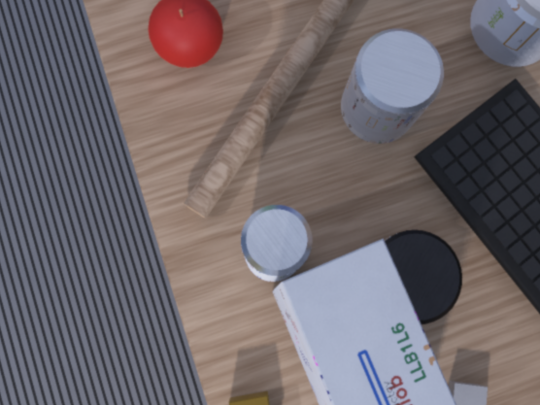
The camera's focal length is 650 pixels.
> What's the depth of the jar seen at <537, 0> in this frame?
534 millimeters
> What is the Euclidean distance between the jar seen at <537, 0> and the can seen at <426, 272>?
252 millimeters
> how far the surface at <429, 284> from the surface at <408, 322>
264 millimeters
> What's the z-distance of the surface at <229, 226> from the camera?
616 millimeters
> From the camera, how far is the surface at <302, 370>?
597 millimeters
